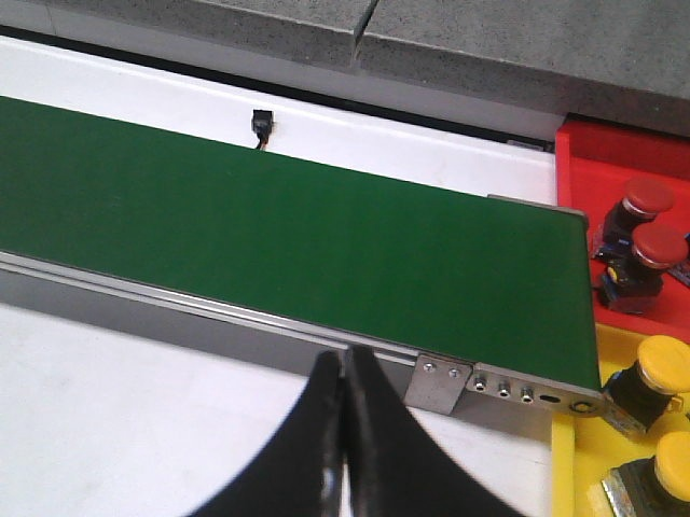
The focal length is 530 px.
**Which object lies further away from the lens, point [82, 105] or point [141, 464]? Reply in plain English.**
As for point [82, 105] and point [141, 464], the farther away is point [82, 105].

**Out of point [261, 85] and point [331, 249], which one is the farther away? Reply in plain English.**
Of point [261, 85] and point [331, 249], the camera is farther from point [261, 85].

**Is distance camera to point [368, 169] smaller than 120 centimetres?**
yes

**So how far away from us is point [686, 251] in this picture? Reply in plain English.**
Relative to the camera, point [686, 251] sits at a depth of 38 centimetres.

